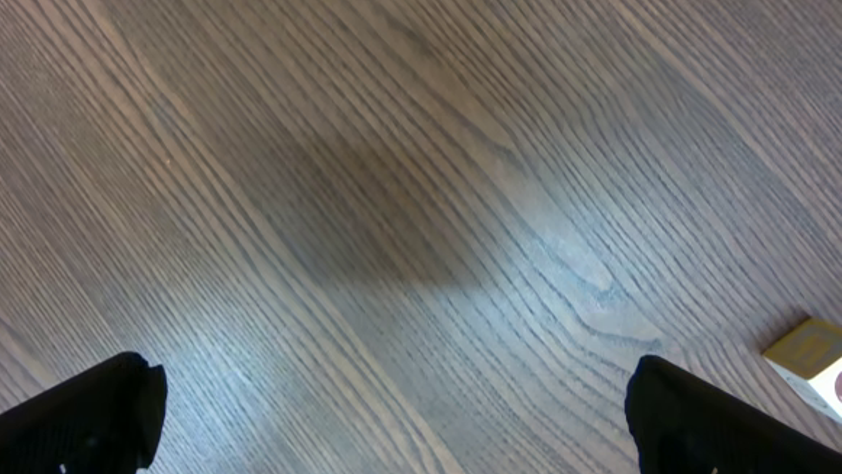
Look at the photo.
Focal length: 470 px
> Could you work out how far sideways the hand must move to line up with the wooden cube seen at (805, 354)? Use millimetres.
193 right
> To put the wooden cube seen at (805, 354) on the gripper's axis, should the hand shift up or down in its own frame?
down
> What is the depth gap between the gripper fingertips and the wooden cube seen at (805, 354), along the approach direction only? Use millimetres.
91
